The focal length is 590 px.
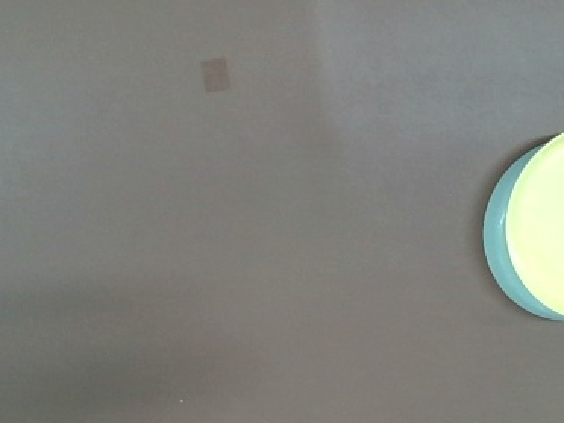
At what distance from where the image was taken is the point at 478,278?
1.875ft

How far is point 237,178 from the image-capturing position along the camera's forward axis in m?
0.561

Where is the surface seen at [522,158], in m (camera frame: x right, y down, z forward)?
(0.228, -0.050, 0.555)

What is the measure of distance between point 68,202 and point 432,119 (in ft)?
1.163

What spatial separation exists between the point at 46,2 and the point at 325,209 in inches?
12.64

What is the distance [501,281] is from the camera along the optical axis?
0.565 m

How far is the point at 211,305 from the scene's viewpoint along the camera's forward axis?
56.9 centimetres

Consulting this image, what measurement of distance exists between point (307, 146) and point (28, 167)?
0.866 ft

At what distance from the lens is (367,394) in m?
0.577

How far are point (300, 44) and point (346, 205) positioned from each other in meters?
0.156

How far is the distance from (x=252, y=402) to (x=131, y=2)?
39.8 centimetres

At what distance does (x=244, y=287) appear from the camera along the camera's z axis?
1.864 feet

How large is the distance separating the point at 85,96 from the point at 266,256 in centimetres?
22.6

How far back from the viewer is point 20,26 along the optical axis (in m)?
0.550

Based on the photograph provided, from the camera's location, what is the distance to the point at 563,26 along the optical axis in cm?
55.6

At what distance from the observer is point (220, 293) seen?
0.568 meters

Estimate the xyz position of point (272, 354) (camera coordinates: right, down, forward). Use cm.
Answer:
(-1.0, 14.0, 57.3)

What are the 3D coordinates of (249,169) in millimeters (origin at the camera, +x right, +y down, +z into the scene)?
(-31, -40, 561)
